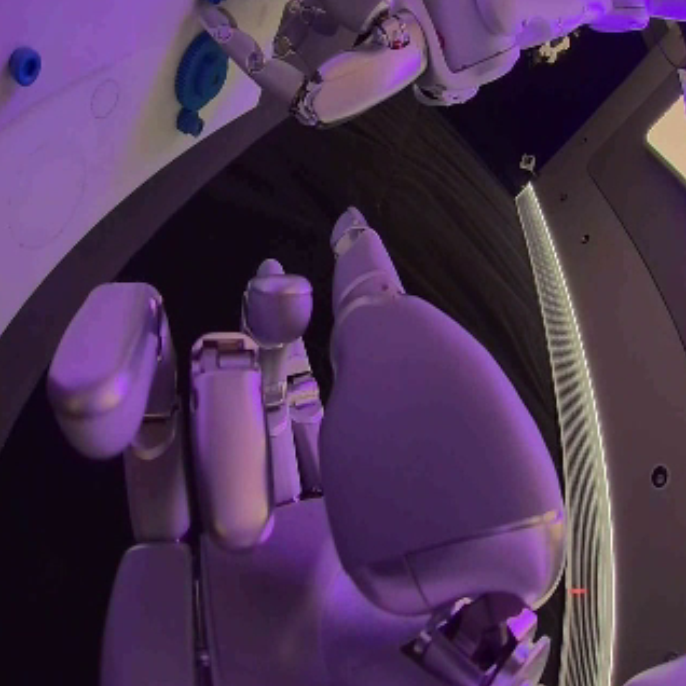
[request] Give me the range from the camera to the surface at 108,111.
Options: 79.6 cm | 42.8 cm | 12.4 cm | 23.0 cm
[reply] 12.4 cm
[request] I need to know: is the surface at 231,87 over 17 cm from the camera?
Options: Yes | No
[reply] Yes
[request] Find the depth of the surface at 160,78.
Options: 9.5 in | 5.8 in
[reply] 5.8 in
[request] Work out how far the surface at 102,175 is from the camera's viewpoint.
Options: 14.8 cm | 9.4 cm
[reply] 14.8 cm
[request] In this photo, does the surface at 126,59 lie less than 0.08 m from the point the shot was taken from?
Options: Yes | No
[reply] No
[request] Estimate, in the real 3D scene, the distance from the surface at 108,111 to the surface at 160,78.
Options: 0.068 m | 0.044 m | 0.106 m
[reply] 0.044 m
